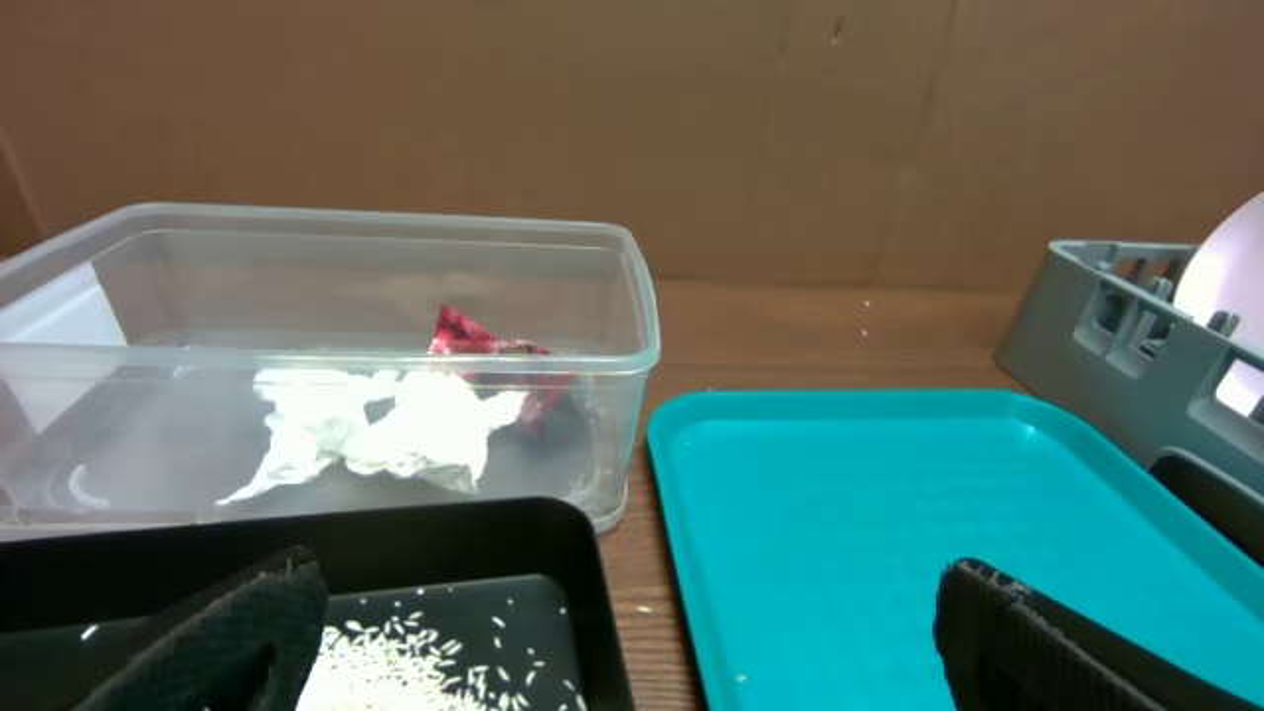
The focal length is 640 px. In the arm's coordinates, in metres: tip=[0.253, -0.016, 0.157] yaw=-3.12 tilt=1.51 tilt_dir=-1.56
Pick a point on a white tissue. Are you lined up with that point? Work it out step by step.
White tissue: pixel (427, 441)
Going straight down, the gripper lands: below the picture
Error right in the picture ~ -0.085 m
Error up in the picture ~ 0.176 m
Picture right, in the arm's axes = (cos(yaw), sin(yaw)) = (cos(-3.12), sin(-3.12)) = (-1.000, -0.022)
Picture up, in the arm's axes = (-sin(yaw), cos(yaw)) = (0.022, -1.000)
Move = error right * picture right + error up * picture up = -0.085 * (-1.000, -0.022) + 0.176 * (0.022, -1.000) = (0.089, -0.174) m
Goal = tip + move = (0.253, -0.016) + (0.089, -0.174) = (0.342, -0.190) m
Length of the move = sqrt(0.089**2 + (-0.174)**2) = 0.195 m
Lined up (within 0.02 m)? 0.195 >= 0.02, so no
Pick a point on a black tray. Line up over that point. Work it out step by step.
Black tray: pixel (488, 553)
Going straight down, the gripper lands: below the picture
Error right in the picture ~ -0.051 m
Error up in the picture ~ 0.142 m
Picture right, in the arm's axes = (cos(yaw), sin(yaw)) = (cos(-3.12), sin(-3.12)) = (-1.000, -0.022)
Picture up, in the arm's axes = (-sin(yaw), cos(yaw)) = (0.022, -1.000)
Move = error right * picture right + error up * picture up = -0.051 * (-1.000, -0.022) + 0.142 * (0.022, -1.000) = (0.054, -0.141) m
Goal = tip + move = (0.253, -0.016) + (0.054, -0.141) = (0.307, -0.157) m
Length of the move = sqrt(0.054**2 + (-0.141)**2) = 0.151 m
Already lined up (within 0.02 m)? 0.151 >= 0.02, so no
